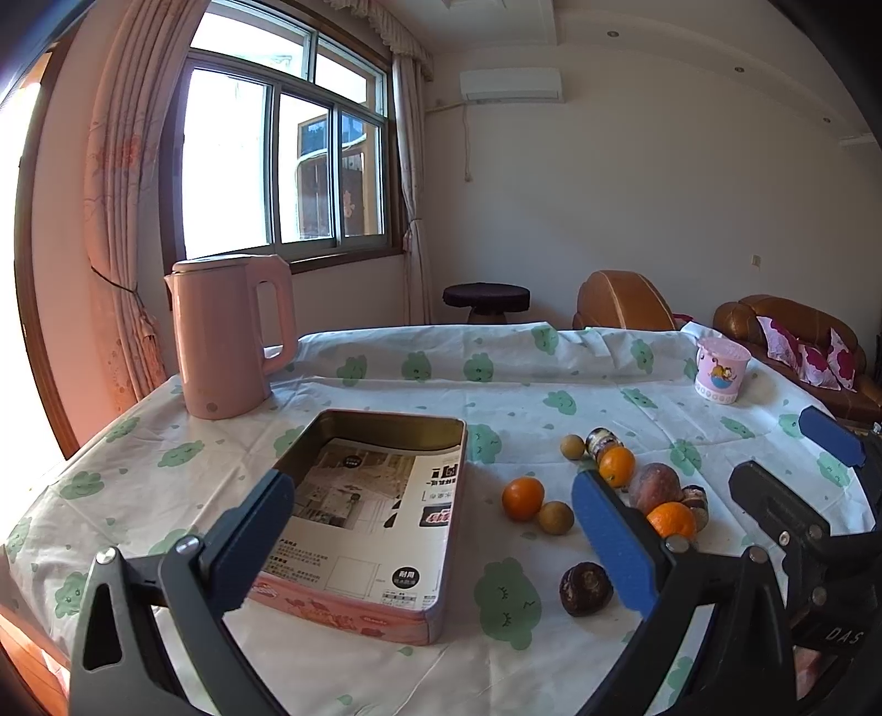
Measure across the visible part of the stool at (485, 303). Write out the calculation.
Real size: about 56.3 cm
Edges: (445, 303), (529, 303)
Size in pixels = 529 - 445 = 84 px
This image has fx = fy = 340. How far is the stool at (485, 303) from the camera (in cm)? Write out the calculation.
Distance from the camera = focal length * real size / size in pixels = 340 * 56.3 / 84 = 227.9 cm
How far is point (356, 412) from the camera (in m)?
0.33
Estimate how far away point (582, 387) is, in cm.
47.0
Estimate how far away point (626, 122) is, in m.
1.68
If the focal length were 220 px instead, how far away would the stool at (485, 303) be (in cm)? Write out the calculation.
Distance from the camera = focal length * real size / size in pixels = 220 * 56.3 / 84 = 147.5 cm
